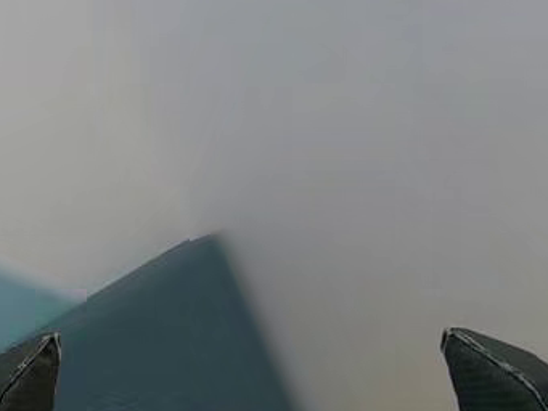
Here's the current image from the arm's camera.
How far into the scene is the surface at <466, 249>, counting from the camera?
87.2 centimetres.
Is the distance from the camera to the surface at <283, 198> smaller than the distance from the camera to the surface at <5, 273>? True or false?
false
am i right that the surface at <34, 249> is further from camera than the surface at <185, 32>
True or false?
false
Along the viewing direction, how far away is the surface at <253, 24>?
I'd estimate 88.5 centimetres.
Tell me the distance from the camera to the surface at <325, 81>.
It's roughly 87.7 centimetres from the lens.
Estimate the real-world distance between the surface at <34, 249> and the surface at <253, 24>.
My estimate is 41.0 centimetres.
